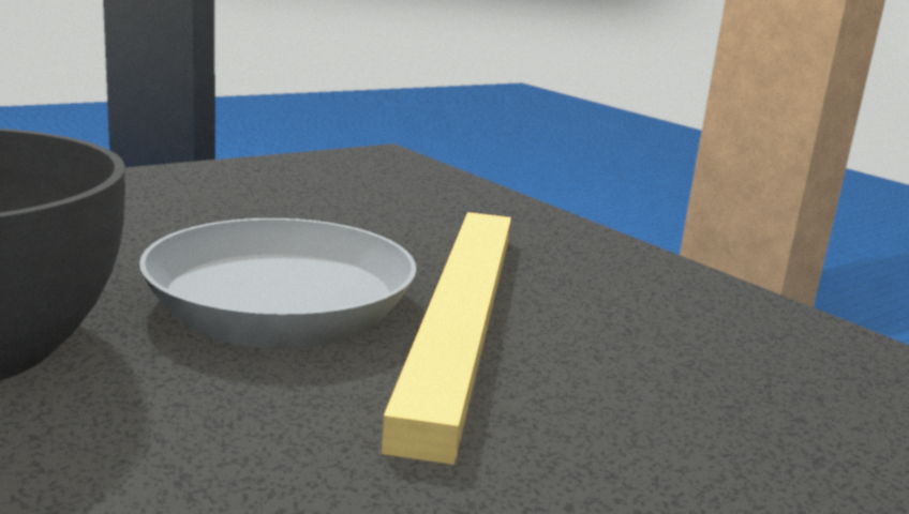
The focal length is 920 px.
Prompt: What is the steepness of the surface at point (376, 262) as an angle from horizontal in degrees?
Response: Around 58°

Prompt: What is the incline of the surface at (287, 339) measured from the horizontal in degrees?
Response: Around 55°

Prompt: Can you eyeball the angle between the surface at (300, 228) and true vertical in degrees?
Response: Around 24°

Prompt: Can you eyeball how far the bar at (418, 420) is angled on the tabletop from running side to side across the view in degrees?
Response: Around 83°

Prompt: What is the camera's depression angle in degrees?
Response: Around 20°

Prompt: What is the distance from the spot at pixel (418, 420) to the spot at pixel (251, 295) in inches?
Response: Around 4 inches

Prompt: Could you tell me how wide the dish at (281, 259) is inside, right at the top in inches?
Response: Around 4 inches

